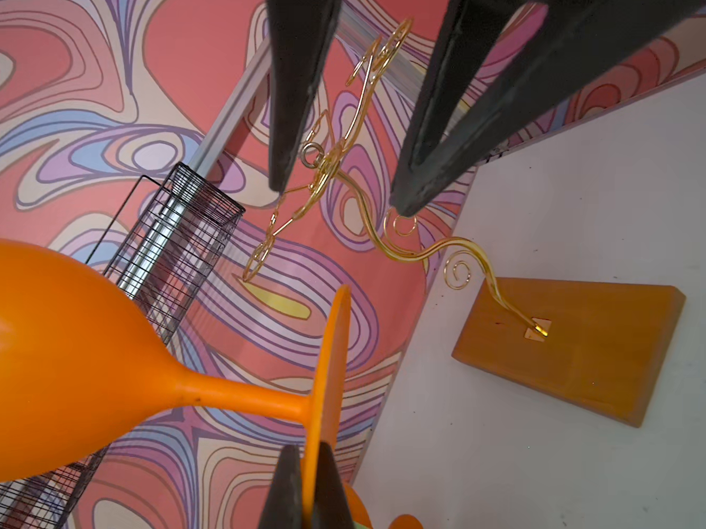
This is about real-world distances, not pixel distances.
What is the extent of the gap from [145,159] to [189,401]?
530 millimetres

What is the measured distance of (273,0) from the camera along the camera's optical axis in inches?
2.57

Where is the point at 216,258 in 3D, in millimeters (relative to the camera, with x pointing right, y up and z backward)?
(-226, 9, -553)

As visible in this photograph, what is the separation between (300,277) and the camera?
0.615 m

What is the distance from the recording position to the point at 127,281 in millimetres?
449

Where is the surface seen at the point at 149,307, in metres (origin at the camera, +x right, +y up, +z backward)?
(-0.315, -0.062, -0.503)

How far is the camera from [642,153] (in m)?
0.484

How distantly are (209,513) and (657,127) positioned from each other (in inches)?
30.55

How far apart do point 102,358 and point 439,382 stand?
1.692 feet

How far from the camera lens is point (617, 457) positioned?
0.348 meters

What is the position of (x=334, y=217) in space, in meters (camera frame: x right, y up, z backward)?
(-0.039, 0.079, -0.651)

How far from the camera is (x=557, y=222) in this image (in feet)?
1.740

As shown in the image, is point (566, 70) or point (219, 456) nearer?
point (566, 70)

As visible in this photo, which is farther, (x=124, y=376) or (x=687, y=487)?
(x=687, y=487)

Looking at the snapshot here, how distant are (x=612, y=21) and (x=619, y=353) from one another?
0.370m

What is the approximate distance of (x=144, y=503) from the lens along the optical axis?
48.2 centimetres

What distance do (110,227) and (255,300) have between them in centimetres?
24.7

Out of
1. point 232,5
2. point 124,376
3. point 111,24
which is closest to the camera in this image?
point 124,376

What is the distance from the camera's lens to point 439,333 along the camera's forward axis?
60.5cm

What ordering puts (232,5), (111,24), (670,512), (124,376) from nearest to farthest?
(124,376) < (670,512) < (111,24) < (232,5)

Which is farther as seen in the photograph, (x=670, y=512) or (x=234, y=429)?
(x=234, y=429)

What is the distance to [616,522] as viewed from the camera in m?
0.326

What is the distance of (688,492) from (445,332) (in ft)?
1.013
